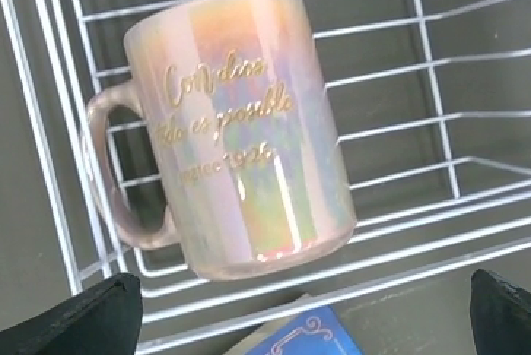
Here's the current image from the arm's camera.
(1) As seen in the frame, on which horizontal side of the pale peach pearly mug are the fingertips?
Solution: Right.
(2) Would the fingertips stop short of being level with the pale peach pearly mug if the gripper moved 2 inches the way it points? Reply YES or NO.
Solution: YES.
